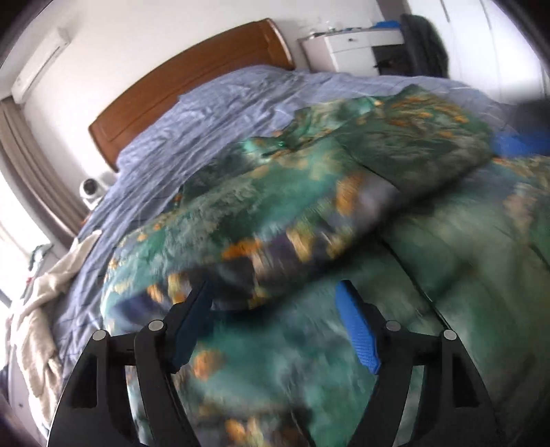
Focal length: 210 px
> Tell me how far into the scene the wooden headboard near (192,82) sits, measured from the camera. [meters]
1.255 meters.
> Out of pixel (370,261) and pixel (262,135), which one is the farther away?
Pixel (262,135).
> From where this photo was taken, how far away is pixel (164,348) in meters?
0.062 meters.
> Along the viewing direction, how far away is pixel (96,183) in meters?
1.477 meters.
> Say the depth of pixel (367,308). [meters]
0.085 meters.
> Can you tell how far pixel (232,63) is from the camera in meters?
1.249 meters.
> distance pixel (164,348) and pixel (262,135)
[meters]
0.484 meters.
